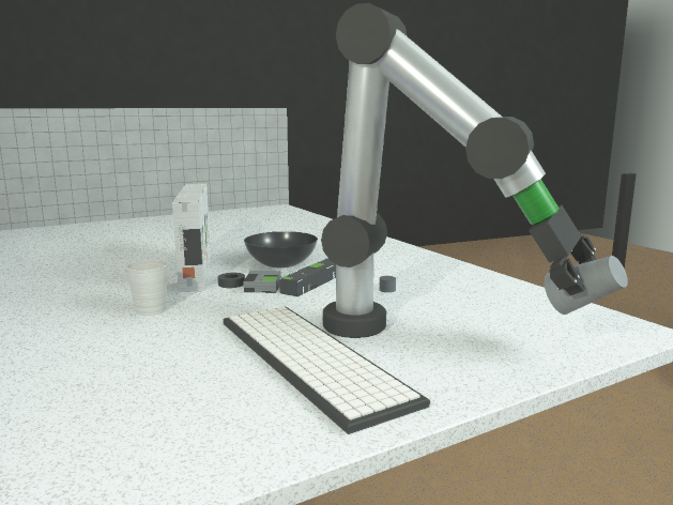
The depth at the box seen at (x=192, y=236) is 48 inches.
From where the picture was taken, the point at (x=310, y=307) is about 46 inches away.
The depth of the point at (x=225, y=169) is 88 inches.
From the lens, the cup seen at (x=594, y=282) is about 33 inches away.
When the bowl seen at (x=280, y=254) and the point at (x=578, y=291) are compared by camera distance, the farther is the bowl seen at (x=280, y=254).
Of the point at (x=316, y=351) and the point at (x=220, y=322), the camera is farther from the point at (x=220, y=322).
From the bowl seen at (x=280, y=254) to the box seen at (x=192, y=236) it is 9 inches.
